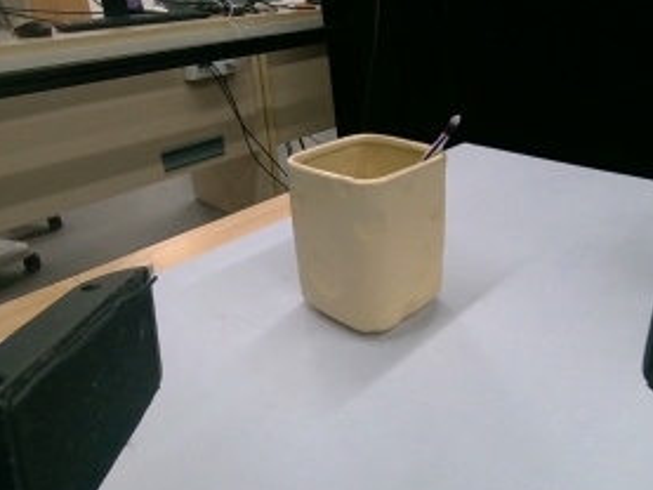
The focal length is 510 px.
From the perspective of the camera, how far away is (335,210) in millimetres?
295

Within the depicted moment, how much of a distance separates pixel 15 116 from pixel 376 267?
126.9cm

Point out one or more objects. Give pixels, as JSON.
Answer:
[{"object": "thin dark-tipped stick", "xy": [439, 137]}]

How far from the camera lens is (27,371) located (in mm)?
62

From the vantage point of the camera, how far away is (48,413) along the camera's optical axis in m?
0.063

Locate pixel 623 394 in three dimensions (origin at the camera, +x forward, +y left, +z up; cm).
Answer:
(26.9, -16.2, -8.1)

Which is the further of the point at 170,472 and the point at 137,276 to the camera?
the point at 170,472

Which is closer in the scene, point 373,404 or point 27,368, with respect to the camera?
point 27,368

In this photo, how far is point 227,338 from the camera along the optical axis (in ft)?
1.135

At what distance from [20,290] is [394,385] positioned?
1.745 m

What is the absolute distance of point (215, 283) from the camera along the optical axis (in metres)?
0.411

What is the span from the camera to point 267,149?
177.3 cm

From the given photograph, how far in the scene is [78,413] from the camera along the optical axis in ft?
0.228

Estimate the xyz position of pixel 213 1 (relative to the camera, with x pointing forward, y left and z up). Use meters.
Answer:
(1.756, 0.382, 0.826)

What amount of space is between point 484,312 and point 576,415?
100 mm

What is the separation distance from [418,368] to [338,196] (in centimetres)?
11.3

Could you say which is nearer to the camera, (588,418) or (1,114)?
(588,418)

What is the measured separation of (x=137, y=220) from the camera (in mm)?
2164
